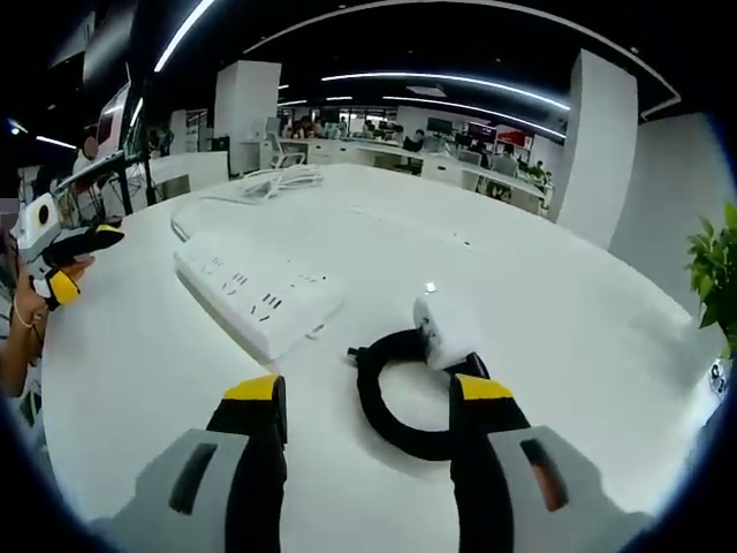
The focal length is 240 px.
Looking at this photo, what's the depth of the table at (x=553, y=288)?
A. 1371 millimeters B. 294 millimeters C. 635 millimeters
B
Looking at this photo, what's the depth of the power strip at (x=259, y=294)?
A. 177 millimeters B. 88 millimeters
A
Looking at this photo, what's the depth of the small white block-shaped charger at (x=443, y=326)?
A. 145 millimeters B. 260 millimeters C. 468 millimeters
A
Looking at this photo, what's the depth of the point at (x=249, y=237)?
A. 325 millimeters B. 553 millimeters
A
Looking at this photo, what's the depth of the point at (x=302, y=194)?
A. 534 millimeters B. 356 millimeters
A
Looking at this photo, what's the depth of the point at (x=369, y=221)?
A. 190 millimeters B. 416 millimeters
B
